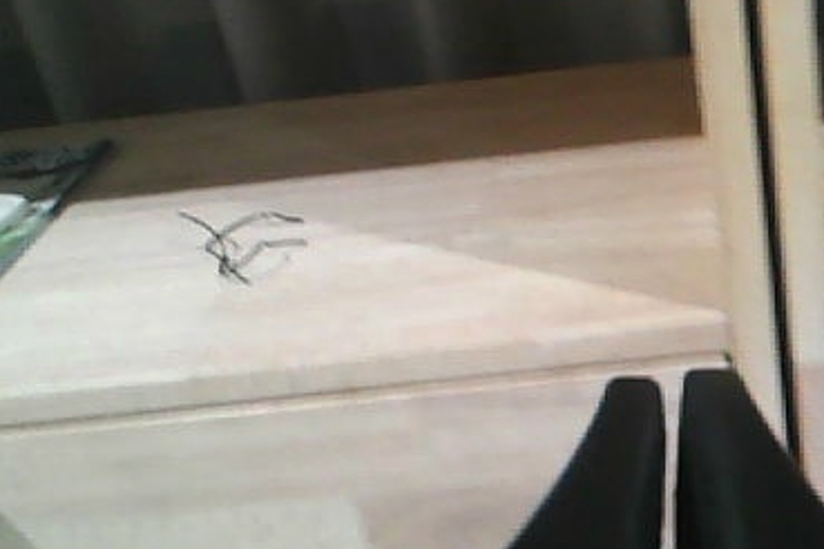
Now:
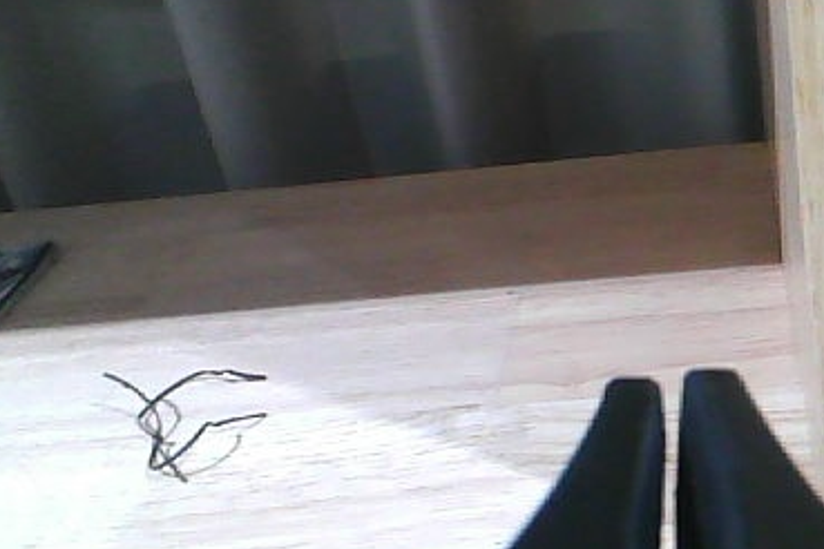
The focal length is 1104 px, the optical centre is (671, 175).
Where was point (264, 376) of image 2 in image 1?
[301, 218]
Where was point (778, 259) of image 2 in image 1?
[700, 130]
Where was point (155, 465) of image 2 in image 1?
[223, 274]
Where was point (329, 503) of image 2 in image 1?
[361, 290]
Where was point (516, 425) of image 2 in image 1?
[502, 240]
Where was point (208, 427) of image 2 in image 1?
[262, 249]
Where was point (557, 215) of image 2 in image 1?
[527, 110]
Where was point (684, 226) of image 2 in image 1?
[630, 114]
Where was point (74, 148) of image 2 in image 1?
[112, 78]
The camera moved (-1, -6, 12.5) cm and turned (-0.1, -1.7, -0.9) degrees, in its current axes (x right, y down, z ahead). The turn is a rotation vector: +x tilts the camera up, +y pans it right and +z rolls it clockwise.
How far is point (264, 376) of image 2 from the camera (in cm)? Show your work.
In image 1: (301, 218)
Lens distortion: small
Without the rotation = (301, 218) rotated by (0.1, 1.7, 0.9) degrees = (337, 210)
Shift in y = 210 − 376 = -166 px
Pixels from centre = 210 − 175 = 35 px
Depth = (focal length × move down − pixels from centre × move ahead) ÷ shift = (1104 × (-6) − 35 × 12.5) ÷ (-166) = (-6624 − 437.5) ÷ (-166) = -7061.5 ÷ (-166) = 42.5 cm
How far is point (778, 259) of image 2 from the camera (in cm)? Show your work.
In image 1: (700, 130)
Lens distortion: small
Without the rotation = (700, 130) rotated by (0.1, 1.7, 0.9) degrees = (734, 129)
Shift in y = 129 − 259 = -130 px
Pixels from centre = 129 − 175 = -46 px
Depth = (focal length × move down − pixels from centre × move ahead) ÷ shift = (1104 × (-6) − (-46) × 12.5) ÷ (-130) = (-6624 − (-575)) ÷ (-130) = -6049 ÷ (-130) = 46.5 cm
